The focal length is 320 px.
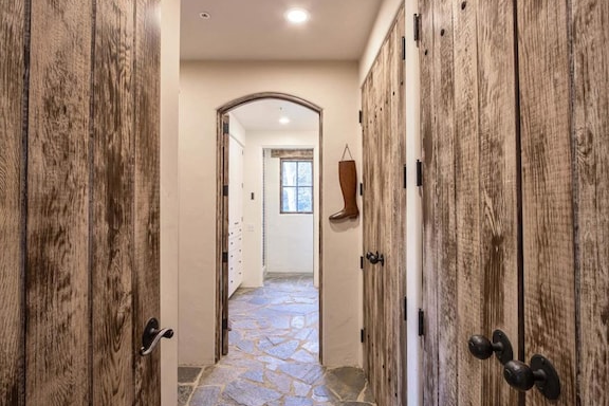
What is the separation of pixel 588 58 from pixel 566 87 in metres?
0.05

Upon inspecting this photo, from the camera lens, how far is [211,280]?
284 centimetres

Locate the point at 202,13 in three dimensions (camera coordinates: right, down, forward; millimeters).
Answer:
(-667, -1246, 2104)

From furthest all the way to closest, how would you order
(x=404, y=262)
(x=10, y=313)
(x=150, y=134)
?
(x=404, y=262), (x=150, y=134), (x=10, y=313)

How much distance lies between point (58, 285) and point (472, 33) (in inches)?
44.5

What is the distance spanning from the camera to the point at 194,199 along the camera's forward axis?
2875 millimetres

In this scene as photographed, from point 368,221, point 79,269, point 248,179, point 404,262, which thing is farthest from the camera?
point 248,179

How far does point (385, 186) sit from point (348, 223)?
90 cm

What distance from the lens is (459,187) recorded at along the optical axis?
3.11ft

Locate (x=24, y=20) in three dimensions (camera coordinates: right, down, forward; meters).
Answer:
(-0.45, -0.29, 0.53)

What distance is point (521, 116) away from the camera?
0.67 meters

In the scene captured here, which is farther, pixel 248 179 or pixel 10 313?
pixel 248 179

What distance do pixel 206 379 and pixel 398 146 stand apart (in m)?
2.29

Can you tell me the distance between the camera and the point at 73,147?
65 cm

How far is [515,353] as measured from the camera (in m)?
0.70

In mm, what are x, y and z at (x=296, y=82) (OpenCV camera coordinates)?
(-67, -1063, 2828)

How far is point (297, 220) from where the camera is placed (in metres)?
6.34

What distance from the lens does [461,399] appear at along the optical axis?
0.95 meters

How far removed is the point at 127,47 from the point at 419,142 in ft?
3.48

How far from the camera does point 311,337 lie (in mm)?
3333

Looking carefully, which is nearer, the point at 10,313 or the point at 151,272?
the point at 10,313

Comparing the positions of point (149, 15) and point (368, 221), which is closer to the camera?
point (149, 15)

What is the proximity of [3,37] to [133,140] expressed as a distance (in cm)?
39
